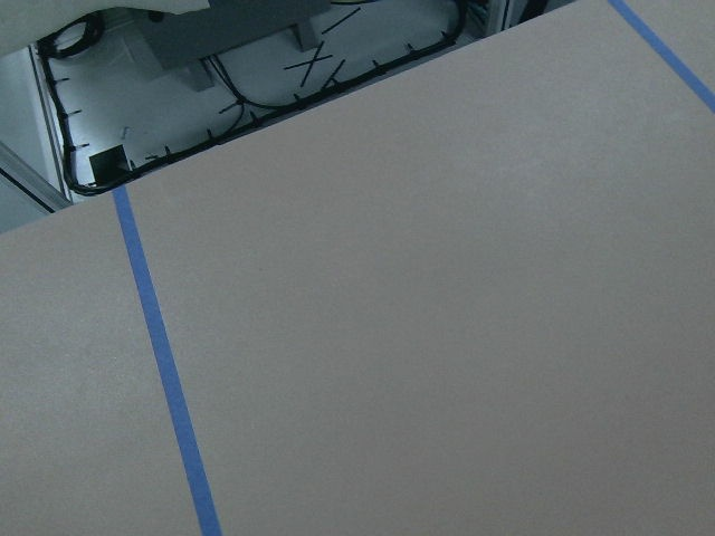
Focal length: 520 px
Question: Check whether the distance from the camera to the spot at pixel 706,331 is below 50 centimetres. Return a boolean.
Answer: true

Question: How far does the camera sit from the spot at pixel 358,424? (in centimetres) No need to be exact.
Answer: 30 centimetres

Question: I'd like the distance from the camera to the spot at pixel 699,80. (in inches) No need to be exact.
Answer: 14 inches

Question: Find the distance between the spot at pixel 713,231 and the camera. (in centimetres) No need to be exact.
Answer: 32 centimetres

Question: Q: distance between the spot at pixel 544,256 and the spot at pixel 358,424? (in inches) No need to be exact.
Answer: 6 inches

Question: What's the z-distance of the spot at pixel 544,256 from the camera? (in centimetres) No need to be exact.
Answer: 32 centimetres

